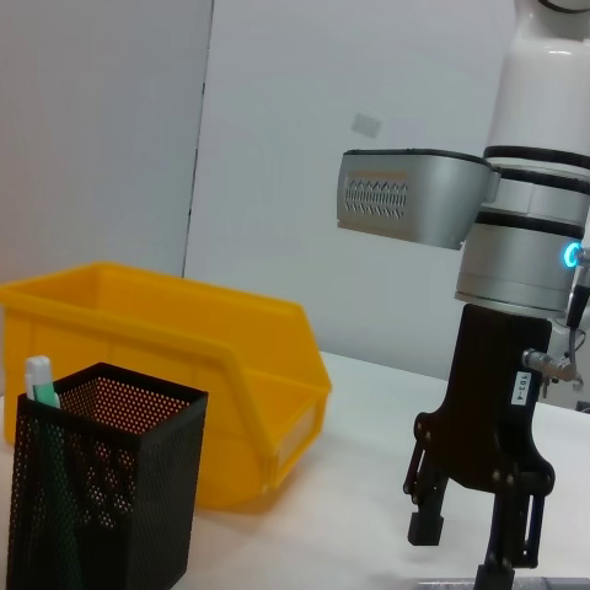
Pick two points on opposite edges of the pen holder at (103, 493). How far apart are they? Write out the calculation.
True size ~ 9.7 cm
Opposite edges: (12, 472), (196, 488)
Size in pixels = sqrt((196 - 12)**2 + (488 - 472)**2) = 185 px
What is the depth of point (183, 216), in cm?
92.0
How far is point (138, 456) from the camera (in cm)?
34.5
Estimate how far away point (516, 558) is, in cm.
37.4
